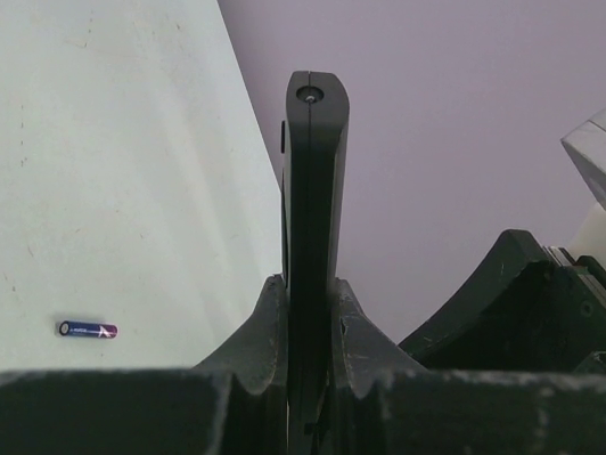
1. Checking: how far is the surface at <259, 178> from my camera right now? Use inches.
around 27.4 inches
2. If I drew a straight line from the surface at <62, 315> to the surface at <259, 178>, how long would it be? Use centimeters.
around 41.9 centimeters
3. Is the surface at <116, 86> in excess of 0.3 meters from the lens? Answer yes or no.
yes
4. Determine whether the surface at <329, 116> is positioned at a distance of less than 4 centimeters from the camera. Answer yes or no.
no
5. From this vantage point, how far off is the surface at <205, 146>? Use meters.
around 0.566 meters
